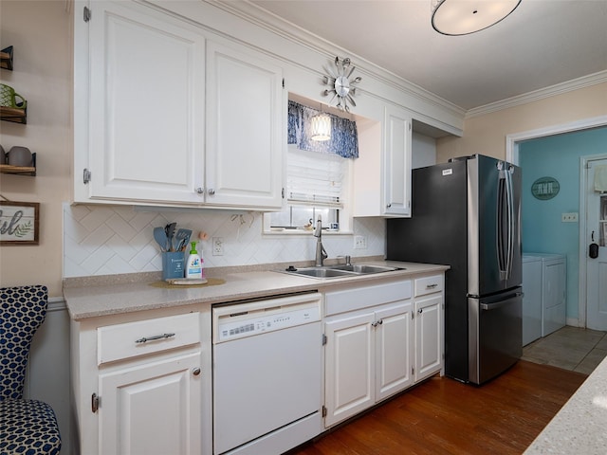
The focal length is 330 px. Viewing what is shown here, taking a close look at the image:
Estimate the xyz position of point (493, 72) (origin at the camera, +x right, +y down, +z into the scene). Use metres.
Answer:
(1.61, -1.31, 2.77)

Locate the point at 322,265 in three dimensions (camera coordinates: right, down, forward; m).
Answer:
(0.15, 0.30, 2.55)

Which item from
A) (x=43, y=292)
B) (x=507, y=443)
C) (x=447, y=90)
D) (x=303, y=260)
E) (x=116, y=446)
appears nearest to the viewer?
(x=116, y=446)

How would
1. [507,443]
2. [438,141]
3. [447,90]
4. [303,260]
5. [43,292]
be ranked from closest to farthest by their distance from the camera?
[43,292] < [507,443] < [303,260] < [447,90] < [438,141]

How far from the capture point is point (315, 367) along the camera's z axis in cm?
182

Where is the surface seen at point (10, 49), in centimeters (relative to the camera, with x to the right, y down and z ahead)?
(-133, -81, 148)

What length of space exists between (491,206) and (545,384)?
4.85 ft

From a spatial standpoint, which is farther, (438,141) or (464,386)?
(438,141)

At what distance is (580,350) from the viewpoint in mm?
3338

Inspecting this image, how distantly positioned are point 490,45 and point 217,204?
2.24 metres

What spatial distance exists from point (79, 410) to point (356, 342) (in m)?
1.42

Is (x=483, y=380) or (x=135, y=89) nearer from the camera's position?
(x=135, y=89)

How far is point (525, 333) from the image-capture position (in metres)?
3.44

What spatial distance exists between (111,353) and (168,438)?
0.44 meters

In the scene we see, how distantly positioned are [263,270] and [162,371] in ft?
3.46

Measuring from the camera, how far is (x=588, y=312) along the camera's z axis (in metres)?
4.06

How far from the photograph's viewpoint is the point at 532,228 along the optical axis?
15.0 feet

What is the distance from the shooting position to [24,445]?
1.06m

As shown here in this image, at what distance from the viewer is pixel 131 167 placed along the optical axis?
153cm

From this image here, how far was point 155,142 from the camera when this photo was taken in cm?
159

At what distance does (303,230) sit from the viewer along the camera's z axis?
261 centimetres

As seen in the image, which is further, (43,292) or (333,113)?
(333,113)

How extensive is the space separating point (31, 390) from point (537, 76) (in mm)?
4130
